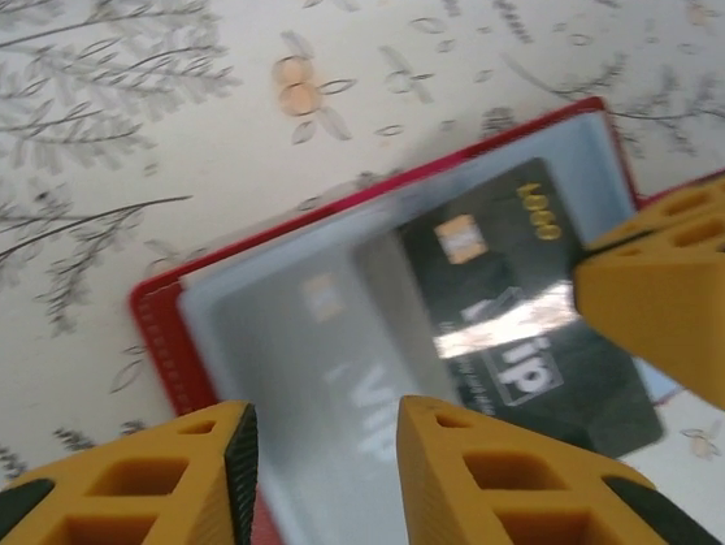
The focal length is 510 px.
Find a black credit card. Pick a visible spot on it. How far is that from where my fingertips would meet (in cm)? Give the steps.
Where the fingertips would meet: at (325, 423), depth ≈ 9.3 cm
Black credit card: at (493, 255), depth ≈ 13.1 cm
Forward = object depth − fingertip depth = 13.1 − 9.3 = 3.8 cm
Right of the fingertips ≈ 4.4 cm
Down from the fingertips ≈ -2.9 cm
Total distance = √(forward² + right² + down²) = √(3.8² + 4.4² + (-2.9)²) = 6.5 cm
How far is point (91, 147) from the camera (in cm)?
12.2
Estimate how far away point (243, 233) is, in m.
0.133
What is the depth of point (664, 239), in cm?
11.4
